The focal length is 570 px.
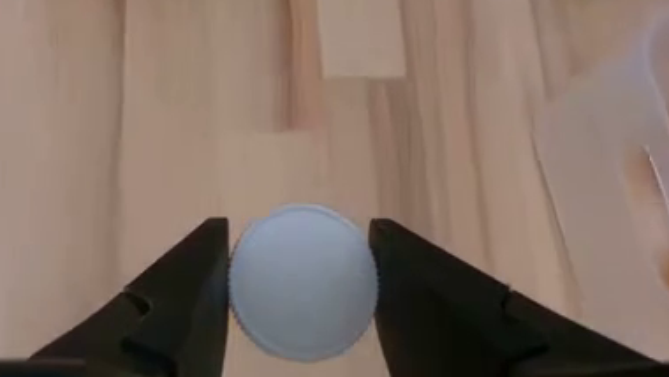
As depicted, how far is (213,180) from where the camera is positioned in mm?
246

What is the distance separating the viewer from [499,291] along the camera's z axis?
0.081 meters

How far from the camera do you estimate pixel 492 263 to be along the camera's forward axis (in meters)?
0.270

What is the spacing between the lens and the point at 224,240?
9.4 centimetres

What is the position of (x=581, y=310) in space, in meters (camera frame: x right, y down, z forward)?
(0.108, 0.054, 0.276)

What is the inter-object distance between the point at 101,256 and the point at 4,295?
4.0cm

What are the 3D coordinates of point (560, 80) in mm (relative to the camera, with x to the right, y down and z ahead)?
(111, -54, 297)

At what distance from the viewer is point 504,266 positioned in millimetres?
271

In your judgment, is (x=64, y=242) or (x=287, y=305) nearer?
(x=287, y=305)

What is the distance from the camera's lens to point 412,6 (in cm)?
28.5

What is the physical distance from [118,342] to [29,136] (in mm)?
204

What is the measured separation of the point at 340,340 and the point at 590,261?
0.661ft

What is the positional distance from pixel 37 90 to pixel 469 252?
204 millimetres

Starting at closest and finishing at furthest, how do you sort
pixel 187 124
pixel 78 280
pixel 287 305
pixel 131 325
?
pixel 131 325
pixel 287 305
pixel 78 280
pixel 187 124

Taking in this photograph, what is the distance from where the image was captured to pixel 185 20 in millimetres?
256

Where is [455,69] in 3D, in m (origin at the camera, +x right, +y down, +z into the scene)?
(0.057, -0.058, 0.284)

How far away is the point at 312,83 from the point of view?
0.265m

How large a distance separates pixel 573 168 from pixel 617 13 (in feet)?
0.348

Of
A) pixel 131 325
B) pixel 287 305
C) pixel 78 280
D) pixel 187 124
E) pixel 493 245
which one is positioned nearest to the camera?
pixel 131 325

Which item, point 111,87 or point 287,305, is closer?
point 287,305

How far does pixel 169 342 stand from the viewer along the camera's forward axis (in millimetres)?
62

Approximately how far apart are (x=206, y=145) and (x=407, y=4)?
0.123 metres

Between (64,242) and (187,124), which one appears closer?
(64,242)
